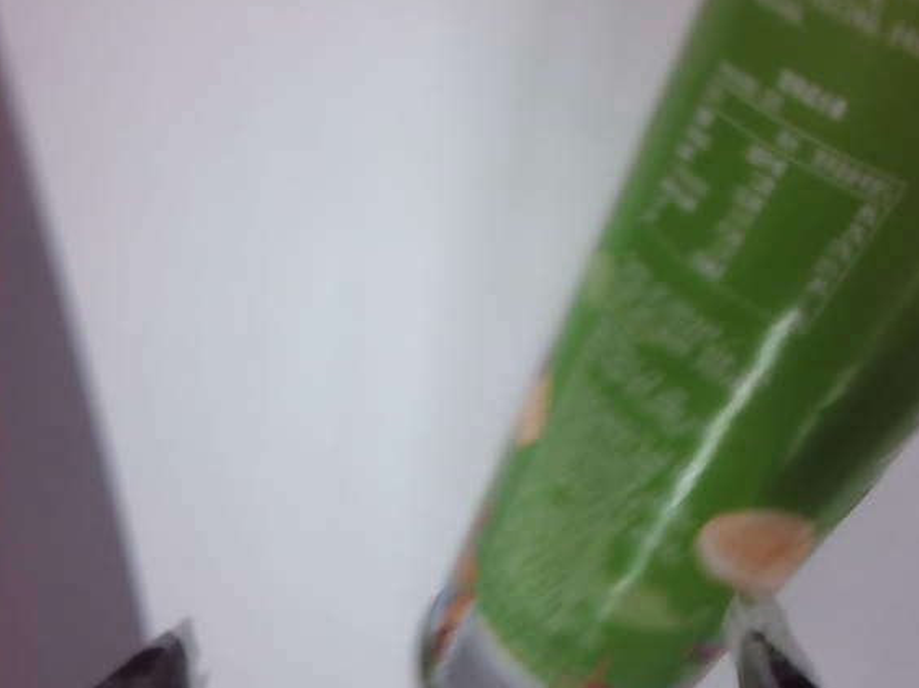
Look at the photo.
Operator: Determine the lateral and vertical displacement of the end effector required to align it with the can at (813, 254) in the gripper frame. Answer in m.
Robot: right by 0.051 metres / up by 0.038 metres
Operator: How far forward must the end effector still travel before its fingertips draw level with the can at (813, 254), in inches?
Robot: 1.5 inches
